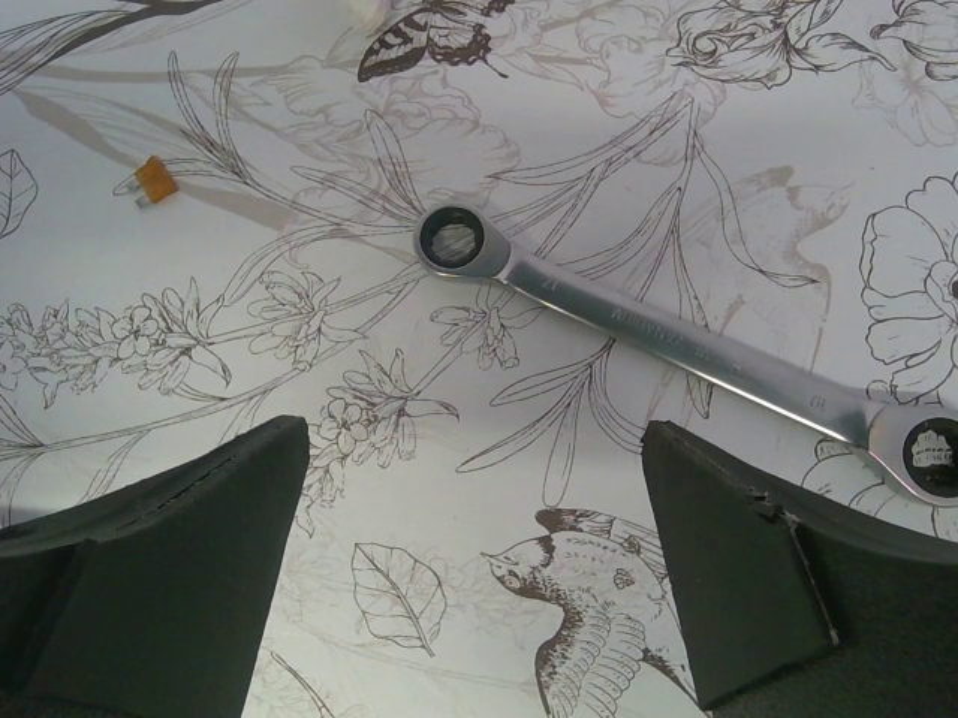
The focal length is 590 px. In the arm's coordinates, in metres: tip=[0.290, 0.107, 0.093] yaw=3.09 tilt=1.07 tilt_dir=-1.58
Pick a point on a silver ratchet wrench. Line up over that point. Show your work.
Silver ratchet wrench: pixel (906, 442)
Going straight down, the gripper lands at: (486, 449)
Gap right in the picture ≈ 0.154 m
Gap up in the picture ≈ 0.002 m
Picture right, in the arm's axes = (cos(yaw), sin(yaw)) = (cos(3.09), sin(3.09)) = (-0.999, 0.052)
Picture up, in the arm's axes = (-sin(yaw), cos(yaw)) = (-0.052, -0.999)
Move = gap right · picture right + gap up · picture up = 0.154 · (-0.999, 0.052) + 0.002 · (-0.052, -0.999) = (-0.154, 0.006) m
New position = tip + move = (0.290, 0.107) + (-0.154, 0.006) = (0.136, 0.113) m
Length of the move = √((-0.154)² + 0.006²) = 0.154 m
Already lined up (within 0.02 m)? 0.154 ≥ 0.02, so no
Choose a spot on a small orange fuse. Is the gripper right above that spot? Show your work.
Small orange fuse: pixel (151, 178)
Going straight down, the gripper lands at: (486, 449)
Gap right in the picture ≈ -0.149 m
Gap up in the picture ≈ 0.118 m
Picture right, in the arm's axes = (cos(yaw), sin(yaw)) = (cos(3.09), sin(3.09)) = (-0.999, 0.052)
Picture up, in the arm's axes = (-sin(yaw), cos(yaw)) = (-0.052, -0.999)
Move = gap right · picture right + gap up · picture up = -0.149 · (-0.999, 0.052) + 0.118 · (-0.052, -0.999) = (0.143, -0.126) m
New position = tip + move = (0.290, 0.107) + (0.143, -0.126) = (0.433, -0.019) m
Length of the move = √(0.143² + (-0.126)²) = 0.191 m
Lined up (within 0.02 m)? 0.191 ≥ 0.02, so no
